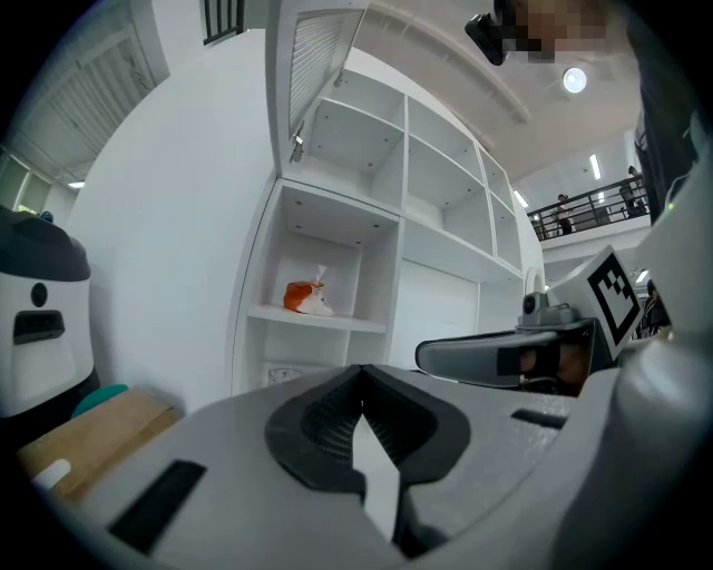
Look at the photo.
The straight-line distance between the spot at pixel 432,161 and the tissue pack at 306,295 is 615 millimeters.
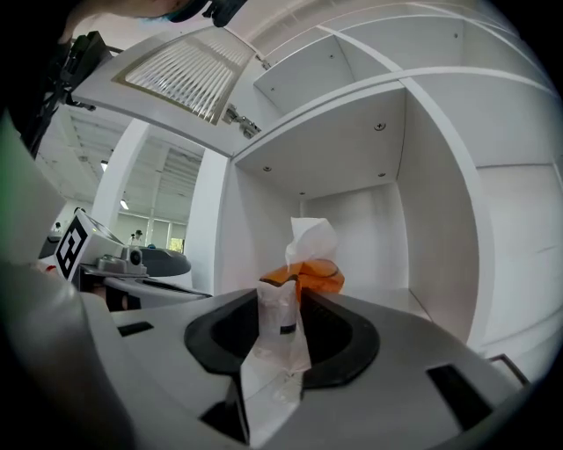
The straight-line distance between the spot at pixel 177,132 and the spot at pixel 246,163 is 122 millimeters.
